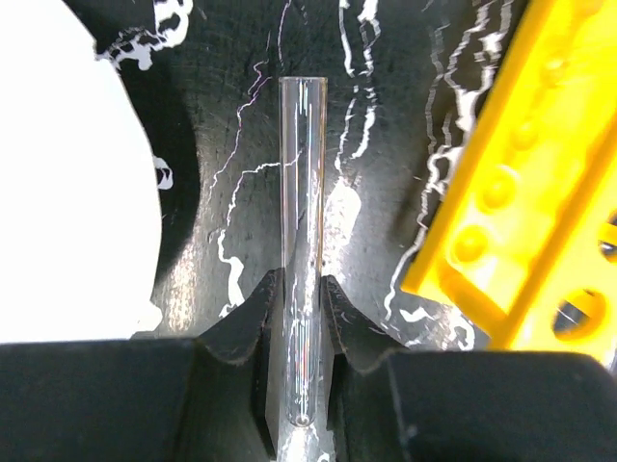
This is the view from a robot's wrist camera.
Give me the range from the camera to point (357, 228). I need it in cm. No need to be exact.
21
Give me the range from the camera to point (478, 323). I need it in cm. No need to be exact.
17
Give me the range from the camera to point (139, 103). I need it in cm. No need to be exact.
18
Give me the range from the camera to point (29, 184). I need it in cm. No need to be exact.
17
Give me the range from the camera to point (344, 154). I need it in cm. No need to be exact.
20
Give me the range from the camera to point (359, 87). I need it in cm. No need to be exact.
19
